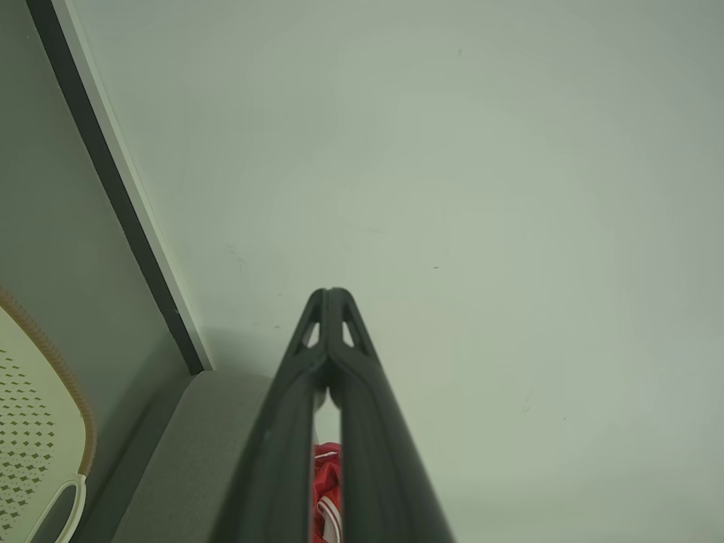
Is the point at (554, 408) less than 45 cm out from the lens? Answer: nope
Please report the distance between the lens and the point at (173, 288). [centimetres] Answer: 69.6 cm
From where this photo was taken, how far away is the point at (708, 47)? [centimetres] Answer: 49.1 cm
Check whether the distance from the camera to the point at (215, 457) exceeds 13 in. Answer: yep
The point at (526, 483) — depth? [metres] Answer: 0.924 m
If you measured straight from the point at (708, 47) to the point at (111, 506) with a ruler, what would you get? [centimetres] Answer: 110.8 cm
